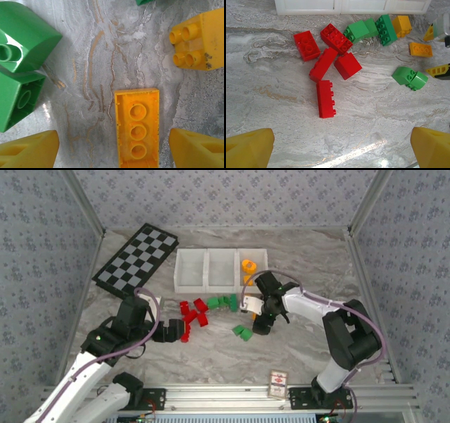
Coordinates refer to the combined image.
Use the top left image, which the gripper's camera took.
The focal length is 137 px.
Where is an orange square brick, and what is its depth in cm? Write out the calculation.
Pixel: (197, 40)
Edges: (196, 15), (196, 69)
Size in pixels = 69 − 15 = 54 px
True size ≈ 3.1 cm
Depth = focal length × true size / size in pixels = 137 × 3.1 / 54 = 7.9 cm
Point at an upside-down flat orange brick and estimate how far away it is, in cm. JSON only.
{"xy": [137, 129], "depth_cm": 10.3}
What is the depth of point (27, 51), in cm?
7.2
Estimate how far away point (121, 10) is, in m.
0.098
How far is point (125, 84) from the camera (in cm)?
10.7
